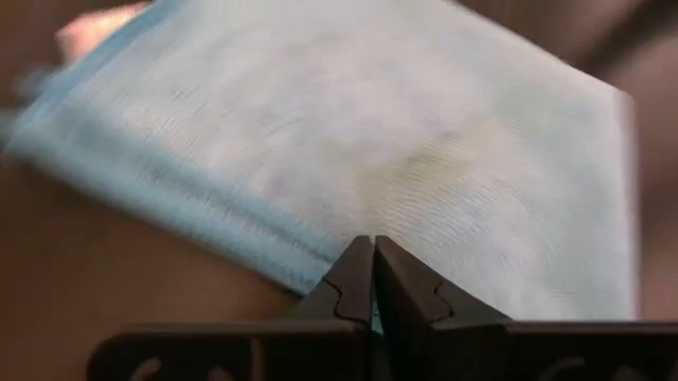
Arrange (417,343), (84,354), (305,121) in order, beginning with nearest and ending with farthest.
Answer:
(417,343) < (84,354) < (305,121)

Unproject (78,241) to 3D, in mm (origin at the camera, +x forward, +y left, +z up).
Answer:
(102, 79, -15)

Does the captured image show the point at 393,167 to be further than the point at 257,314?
Yes

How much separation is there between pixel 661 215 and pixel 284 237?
17.2 cm

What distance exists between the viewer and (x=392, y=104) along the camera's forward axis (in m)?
0.137

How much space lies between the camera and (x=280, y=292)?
108mm

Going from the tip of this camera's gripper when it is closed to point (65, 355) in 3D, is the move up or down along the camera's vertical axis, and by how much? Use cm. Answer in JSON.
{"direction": "down", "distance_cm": 2.4}

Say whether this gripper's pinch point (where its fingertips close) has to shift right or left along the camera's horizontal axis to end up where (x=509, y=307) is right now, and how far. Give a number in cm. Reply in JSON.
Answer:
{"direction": "right", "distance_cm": 4.8}

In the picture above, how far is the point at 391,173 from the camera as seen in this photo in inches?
4.95

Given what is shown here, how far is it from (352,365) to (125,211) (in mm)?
100

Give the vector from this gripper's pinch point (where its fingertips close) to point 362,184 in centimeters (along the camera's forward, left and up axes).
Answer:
(1.2, 0.3, 2.2)

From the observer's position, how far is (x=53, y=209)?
0.104 meters

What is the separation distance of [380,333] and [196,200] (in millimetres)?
72

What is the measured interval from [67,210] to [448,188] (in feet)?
0.417

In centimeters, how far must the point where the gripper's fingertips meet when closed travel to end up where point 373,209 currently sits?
1.7

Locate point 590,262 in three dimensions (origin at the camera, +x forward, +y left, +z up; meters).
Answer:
(0.134, -0.098, -0.027)

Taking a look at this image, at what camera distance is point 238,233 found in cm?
10.9

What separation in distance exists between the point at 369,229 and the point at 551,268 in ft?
0.237

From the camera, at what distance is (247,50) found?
0.431 feet

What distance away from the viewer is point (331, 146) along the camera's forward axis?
0.124m

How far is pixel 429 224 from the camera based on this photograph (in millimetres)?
122

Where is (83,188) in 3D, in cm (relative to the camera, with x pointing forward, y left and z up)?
(10.7, 8.2, 0.2)

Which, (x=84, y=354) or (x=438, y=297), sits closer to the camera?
(x=438, y=297)

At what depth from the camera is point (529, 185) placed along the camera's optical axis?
0.138 metres

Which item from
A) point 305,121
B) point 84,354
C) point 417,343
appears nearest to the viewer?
point 417,343

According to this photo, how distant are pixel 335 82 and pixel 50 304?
11.6 cm

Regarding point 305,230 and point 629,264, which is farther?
point 629,264
